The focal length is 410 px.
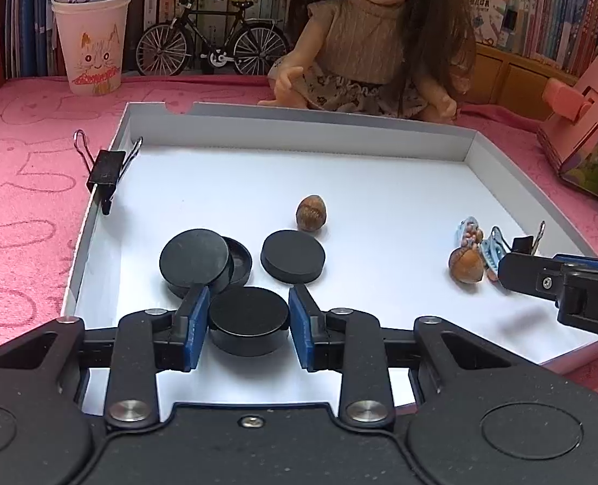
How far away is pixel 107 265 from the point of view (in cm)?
17.5

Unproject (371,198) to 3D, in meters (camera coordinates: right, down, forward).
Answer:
(0.051, -0.030, 0.278)

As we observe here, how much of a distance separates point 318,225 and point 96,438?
0.189 metres

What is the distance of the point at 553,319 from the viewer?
0.220 meters

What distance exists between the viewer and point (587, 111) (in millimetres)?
353

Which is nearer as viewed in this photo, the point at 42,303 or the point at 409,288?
the point at 42,303

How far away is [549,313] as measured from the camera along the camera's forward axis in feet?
0.733

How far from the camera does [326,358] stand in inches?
4.18

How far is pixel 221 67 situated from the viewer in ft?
1.322

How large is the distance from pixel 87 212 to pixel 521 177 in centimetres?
30.7

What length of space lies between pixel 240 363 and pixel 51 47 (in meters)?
0.384

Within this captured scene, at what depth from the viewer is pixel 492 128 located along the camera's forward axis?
464mm

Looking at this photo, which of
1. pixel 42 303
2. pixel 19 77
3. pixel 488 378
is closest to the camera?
pixel 488 378

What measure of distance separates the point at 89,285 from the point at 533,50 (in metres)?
0.638

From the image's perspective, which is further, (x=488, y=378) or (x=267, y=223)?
(x=267, y=223)

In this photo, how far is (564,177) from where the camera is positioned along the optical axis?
0.374 metres

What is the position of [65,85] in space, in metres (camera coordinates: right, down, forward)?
(-0.235, -0.156, 0.337)

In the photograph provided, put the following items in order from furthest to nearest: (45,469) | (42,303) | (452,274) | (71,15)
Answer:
1. (71,15)
2. (452,274)
3. (42,303)
4. (45,469)

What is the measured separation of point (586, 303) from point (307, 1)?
355 millimetres

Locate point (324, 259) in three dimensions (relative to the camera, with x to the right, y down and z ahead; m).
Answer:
(0.013, 0.009, 0.211)

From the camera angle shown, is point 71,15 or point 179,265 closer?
point 179,265

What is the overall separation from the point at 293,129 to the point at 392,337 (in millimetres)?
225

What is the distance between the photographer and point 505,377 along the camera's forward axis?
0.230 feet
